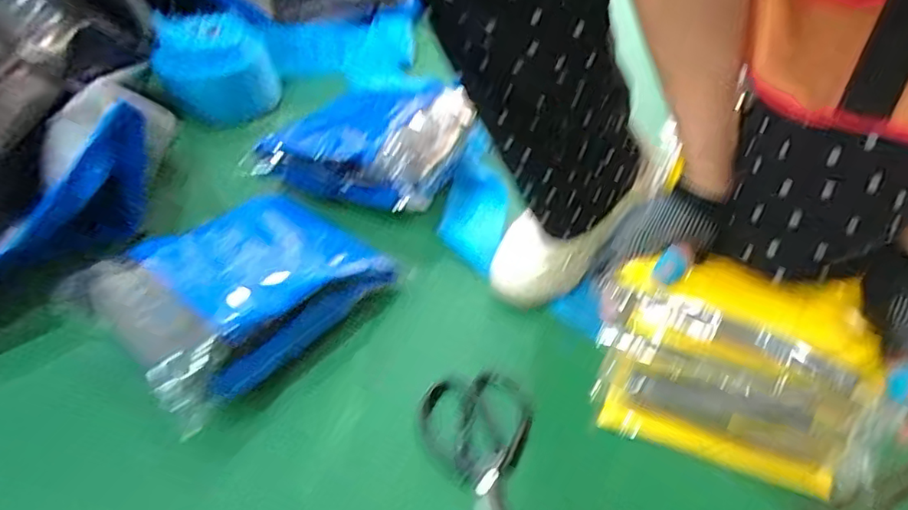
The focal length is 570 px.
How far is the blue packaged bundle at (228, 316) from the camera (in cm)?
60.2
